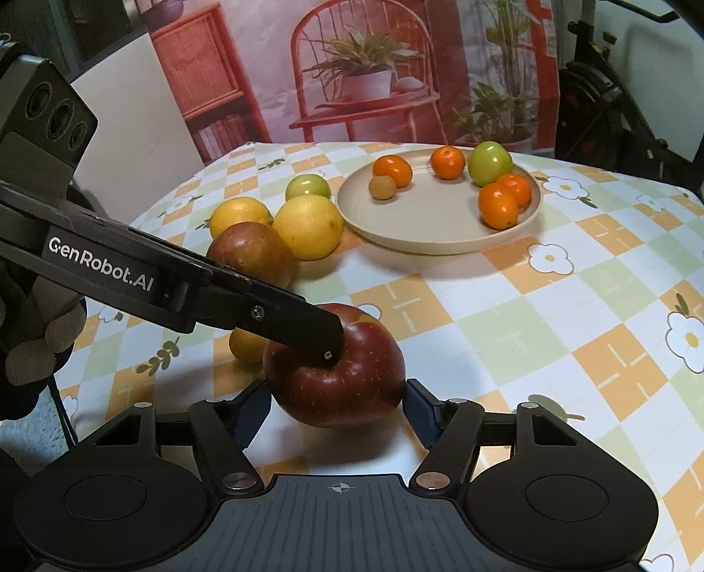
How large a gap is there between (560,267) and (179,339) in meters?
0.318

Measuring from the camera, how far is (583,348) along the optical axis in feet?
0.532

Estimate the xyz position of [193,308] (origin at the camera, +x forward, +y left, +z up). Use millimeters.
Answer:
(87, 40, 0)

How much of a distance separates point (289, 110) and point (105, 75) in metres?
0.807

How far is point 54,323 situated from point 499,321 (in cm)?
24.8

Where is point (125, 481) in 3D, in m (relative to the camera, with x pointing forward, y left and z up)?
(0.049, 0.042, -0.035)

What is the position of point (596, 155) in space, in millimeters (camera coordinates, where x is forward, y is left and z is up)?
(841, -970, 568)

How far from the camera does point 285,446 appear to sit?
174mm

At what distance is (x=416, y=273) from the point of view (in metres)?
0.246

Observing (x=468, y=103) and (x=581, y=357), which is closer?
(x=581, y=357)

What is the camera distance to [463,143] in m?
0.946

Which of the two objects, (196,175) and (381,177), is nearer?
(381,177)

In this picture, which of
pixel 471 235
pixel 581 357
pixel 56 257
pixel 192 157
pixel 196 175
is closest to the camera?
pixel 56 257

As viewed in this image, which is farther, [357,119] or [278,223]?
[357,119]

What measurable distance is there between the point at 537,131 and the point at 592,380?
119.0 cm

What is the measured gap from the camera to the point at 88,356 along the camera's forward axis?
278 millimetres

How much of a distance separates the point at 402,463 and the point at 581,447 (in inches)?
4.29

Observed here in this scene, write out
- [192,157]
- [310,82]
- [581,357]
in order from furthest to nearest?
[192,157] → [310,82] → [581,357]

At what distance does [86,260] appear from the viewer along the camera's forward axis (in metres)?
0.068

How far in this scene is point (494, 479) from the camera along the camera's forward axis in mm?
53

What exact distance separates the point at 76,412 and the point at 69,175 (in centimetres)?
22.6

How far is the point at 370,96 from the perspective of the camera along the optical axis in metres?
0.807

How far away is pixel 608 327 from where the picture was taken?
0.539ft
